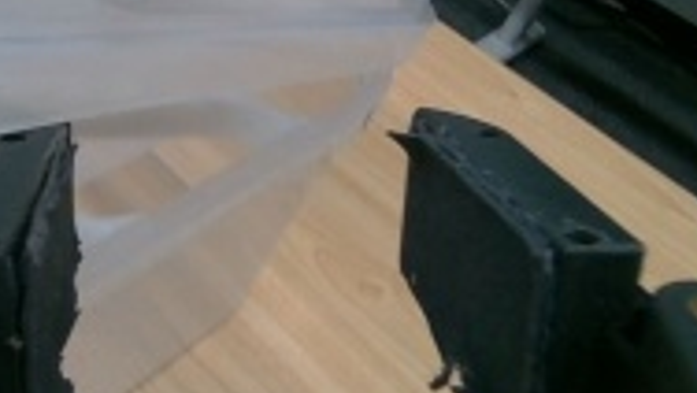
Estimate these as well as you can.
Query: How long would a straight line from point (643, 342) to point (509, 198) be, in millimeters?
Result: 18 mm
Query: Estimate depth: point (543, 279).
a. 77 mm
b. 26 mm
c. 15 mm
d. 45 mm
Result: a.
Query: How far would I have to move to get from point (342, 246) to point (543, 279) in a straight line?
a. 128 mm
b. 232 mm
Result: b.
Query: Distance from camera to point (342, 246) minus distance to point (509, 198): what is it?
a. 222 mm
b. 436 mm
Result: a.
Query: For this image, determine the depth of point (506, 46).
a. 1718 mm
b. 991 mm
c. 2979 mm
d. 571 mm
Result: a.
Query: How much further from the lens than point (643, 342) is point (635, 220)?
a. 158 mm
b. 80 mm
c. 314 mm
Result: c.
